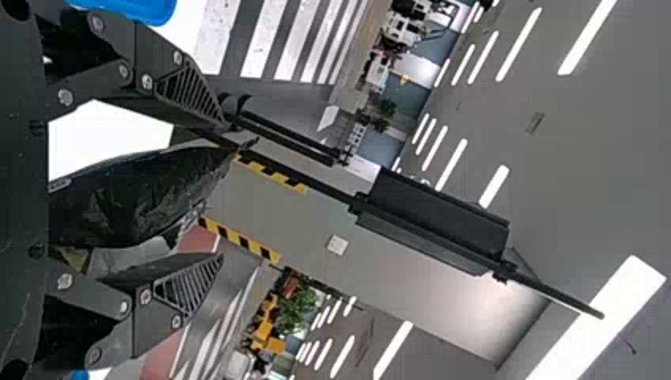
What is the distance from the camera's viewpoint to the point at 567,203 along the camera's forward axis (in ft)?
8.766

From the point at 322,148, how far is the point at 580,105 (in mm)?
2450

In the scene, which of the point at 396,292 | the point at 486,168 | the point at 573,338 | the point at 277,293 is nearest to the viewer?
the point at 573,338

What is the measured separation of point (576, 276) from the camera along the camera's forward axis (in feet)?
7.316

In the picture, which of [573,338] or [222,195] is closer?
[573,338]

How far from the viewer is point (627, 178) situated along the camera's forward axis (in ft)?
7.238

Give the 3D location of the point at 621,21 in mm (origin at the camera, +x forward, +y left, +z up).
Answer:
(3107, -2604, 1527)

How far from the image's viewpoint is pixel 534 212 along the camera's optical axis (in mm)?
3045

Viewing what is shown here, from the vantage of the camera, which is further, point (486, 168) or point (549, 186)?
point (486, 168)

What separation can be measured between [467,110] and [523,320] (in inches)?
205.77

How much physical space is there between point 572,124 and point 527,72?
1.974 meters

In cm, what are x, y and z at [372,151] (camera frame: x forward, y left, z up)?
(1106.9, -117.3, 119.4)

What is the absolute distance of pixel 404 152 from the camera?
1063.9cm

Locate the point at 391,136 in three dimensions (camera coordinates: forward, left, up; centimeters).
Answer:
(1091.1, -176.1, 163.2)

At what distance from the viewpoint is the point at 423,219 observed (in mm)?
1647

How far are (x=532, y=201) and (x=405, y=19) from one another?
232.23 inches

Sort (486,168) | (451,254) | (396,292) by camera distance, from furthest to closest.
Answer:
(486,168)
(396,292)
(451,254)

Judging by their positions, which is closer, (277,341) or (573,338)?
(573,338)

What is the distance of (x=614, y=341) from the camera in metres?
1.757

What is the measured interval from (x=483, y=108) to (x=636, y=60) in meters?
3.240

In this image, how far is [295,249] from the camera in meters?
2.523

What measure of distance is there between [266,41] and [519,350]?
2866 mm

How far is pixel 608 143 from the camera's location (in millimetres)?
2532
